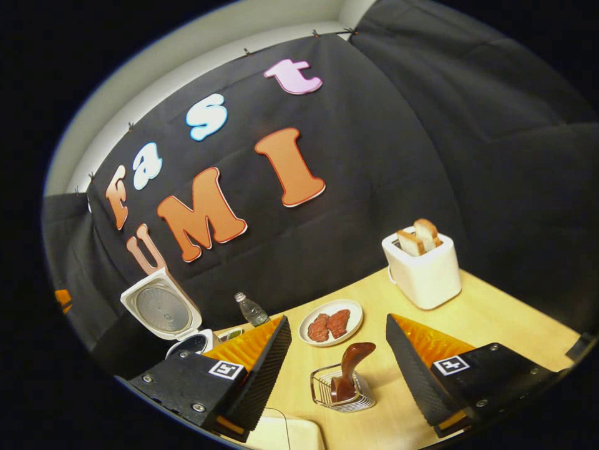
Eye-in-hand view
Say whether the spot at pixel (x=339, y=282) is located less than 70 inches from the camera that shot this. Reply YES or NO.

YES.

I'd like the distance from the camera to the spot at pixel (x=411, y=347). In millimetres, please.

78 millimetres from the camera.

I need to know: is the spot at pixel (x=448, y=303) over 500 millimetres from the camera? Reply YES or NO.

NO.

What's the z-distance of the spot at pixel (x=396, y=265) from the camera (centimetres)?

Around 42.6 centimetres.

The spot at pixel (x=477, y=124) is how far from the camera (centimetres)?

Approximately 35.9 centimetres.

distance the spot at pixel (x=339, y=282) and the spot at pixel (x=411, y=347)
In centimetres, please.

Around 69.6 centimetres.

